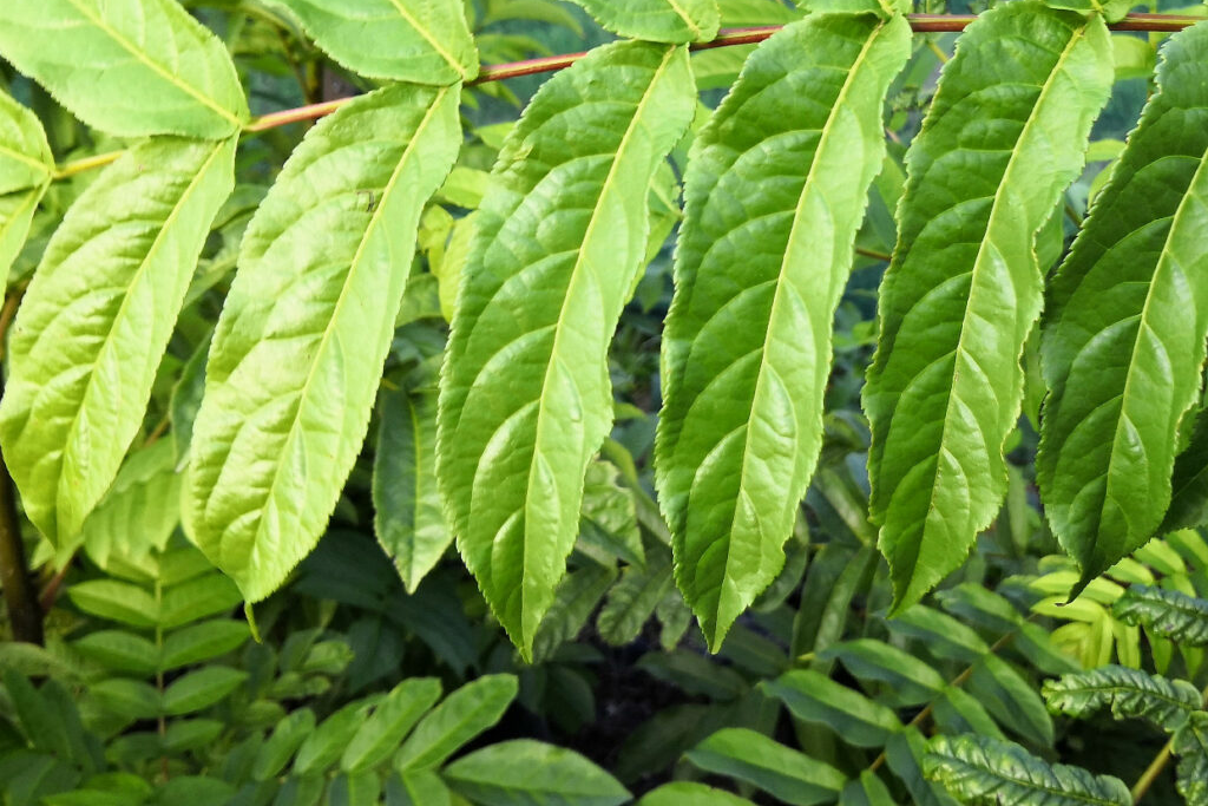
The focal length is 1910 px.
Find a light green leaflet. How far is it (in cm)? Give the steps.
Location: (767, 296)
Edges: (701, 623), (822, 15)
Span in pixels = sqrt((822 - 701)^2 + (623 - 15)^2) = 620 px
True span ≈ 10.0 cm
Distance = focal length * true span / span in pixels = 1910 * 10.0 / 620 = 30.8 cm
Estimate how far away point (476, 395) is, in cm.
31.0
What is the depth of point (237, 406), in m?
0.316
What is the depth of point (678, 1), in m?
0.328
